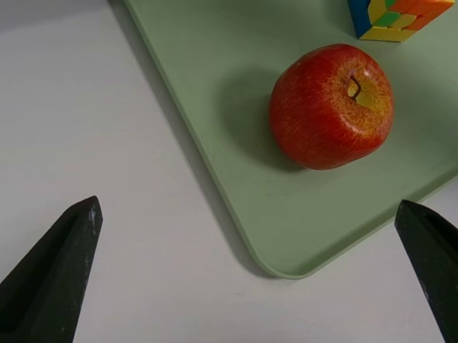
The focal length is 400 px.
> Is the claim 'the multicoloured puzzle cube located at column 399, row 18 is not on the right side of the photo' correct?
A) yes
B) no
B
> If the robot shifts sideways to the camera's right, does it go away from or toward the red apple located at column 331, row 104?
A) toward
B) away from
A
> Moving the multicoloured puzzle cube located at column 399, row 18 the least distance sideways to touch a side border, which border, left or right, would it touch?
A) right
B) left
A
